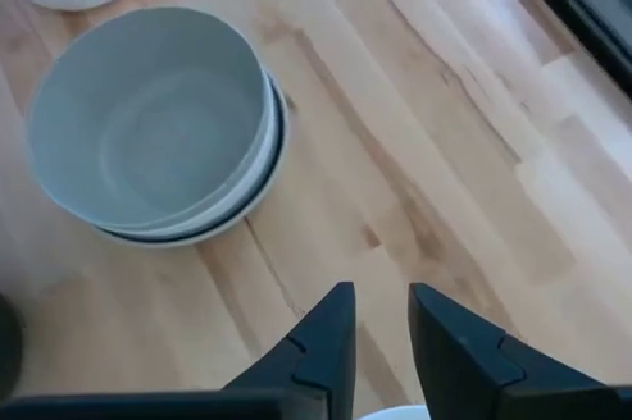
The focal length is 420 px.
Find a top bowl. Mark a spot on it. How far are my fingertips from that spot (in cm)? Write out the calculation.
Where the fingertips would meet: at (393, 301), depth ≈ 10.9 cm
Top bowl: at (146, 109), depth ≈ 32.1 cm
Forward = object depth - fingertip depth = 32.1 - 10.9 = 21.2 cm
Right of the fingertips ≈ -17.0 cm
Down from the fingertips ≈ -11.2 cm
Distance = √(forward² + right² + down²) = √(21.2² + (-17.0)² + (-11.2)²) = 29.4 cm
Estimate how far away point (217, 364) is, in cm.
30.9
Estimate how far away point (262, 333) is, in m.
0.317
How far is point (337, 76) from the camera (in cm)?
38.4
